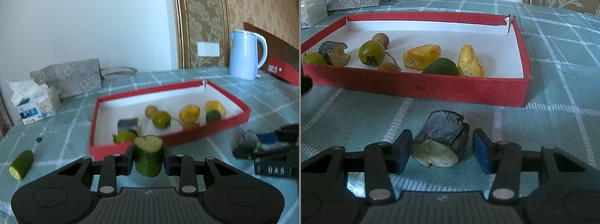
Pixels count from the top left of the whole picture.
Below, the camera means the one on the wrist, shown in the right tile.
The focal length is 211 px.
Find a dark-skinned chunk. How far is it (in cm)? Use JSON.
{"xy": [441, 142], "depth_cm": 12.0}
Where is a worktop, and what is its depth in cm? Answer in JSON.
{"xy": [589, 101], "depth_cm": 20.6}
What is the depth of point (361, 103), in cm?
21.4
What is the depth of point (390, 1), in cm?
58.6
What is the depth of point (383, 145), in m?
0.09
